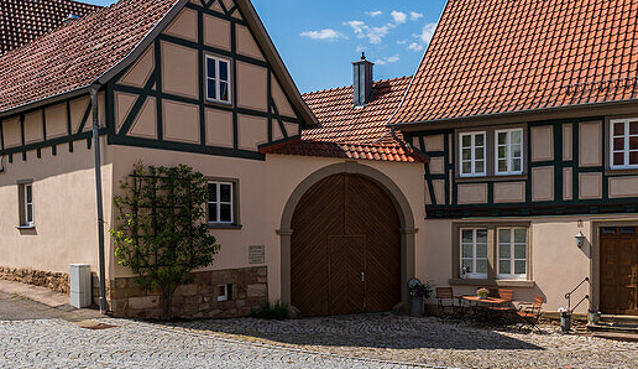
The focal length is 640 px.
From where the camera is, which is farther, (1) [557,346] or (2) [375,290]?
(2) [375,290]

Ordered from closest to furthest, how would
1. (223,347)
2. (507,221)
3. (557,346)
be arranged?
(223,347) → (557,346) → (507,221)

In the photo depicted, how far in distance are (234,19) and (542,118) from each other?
7.23m

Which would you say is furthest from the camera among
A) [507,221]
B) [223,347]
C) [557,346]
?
[507,221]

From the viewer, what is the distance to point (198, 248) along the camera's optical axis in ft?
42.4

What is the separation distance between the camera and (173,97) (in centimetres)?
1307

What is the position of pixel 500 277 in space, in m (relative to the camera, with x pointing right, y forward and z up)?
(4.42, 14.98, -2.27)

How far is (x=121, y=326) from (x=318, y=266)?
16.7 ft

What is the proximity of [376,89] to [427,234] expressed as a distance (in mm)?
5798

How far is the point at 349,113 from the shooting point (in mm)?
19509

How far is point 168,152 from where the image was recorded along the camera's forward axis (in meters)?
12.9

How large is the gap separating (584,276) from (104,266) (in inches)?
393

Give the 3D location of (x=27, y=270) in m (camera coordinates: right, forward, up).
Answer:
(-6.04, 14.61, -1.83)

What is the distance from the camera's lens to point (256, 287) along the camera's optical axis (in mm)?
14373

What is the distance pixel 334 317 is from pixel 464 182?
453 cm

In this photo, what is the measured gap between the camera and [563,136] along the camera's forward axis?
1405 centimetres

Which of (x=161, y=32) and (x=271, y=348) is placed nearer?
(x=271, y=348)

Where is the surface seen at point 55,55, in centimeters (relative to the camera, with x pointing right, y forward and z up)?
(-593, 1579, 296)

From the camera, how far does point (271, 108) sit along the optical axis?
14878mm

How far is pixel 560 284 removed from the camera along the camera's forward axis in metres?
14.1

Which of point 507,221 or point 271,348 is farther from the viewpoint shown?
point 507,221

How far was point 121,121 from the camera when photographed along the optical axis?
12257 millimetres

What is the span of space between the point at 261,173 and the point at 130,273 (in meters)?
3.57
